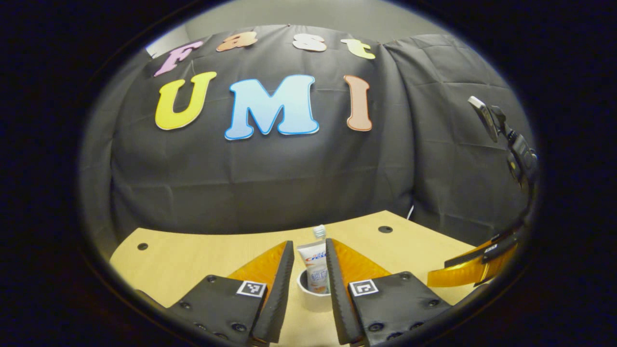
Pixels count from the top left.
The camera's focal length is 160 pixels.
Q: Estimate depth: the spot at pixel x=408, y=100. A rough figure will do. Use a full sentence.
A: The picture puts the spot at pixel x=408, y=100 at a depth of 57 cm.
Q: Which one is closer up, the spot at pixel x=213, y=260 or the spot at pixel x=367, y=107? Use a full sentence.
A: Depth-wise, of the spot at pixel x=213, y=260 and the spot at pixel x=367, y=107, the nearer is the spot at pixel x=213, y=260.
Q: How far back from the lens is the spot at pixel x=303, y=89? A rough figure will do. Use a full sentence.
A: The spot at pixel x=303, y=89 lies at roughly 54 cm from the camera.
Q: How far would I have to move to get from the spot at pixel x=367, y=107 to the spot at pixel x=408, y=100 in a straight line? A rough figure will do. Use a full sentence.
A: Measured in 3D, the distance from the spot at pixel x=367, y=107 to the spot at pixel x=408, y=100 is 26 cm.
Q: Camera-to-spot at pixel x=275, y=242 range? A rough figure will do. Use a full sentence.
A: By my estimate, the spot at pixel x=275, y=242 is 43 cm from the camera.
Q: Tell me the distance from the viewpoint to the spot at pixel x=408, y=161. A rough figure will do. Use a full sentence.
A: Looking through the camera, the spot at pixel x=408, y=161 is about 59 cm away.
Q: Depth estimate for the spot at pixel x=316, y=64, please. A rough figure will do. Use a full sentence.
A: In camera coordinates, the spot at pixel x=316, y=64 has a depth of 52 cm.
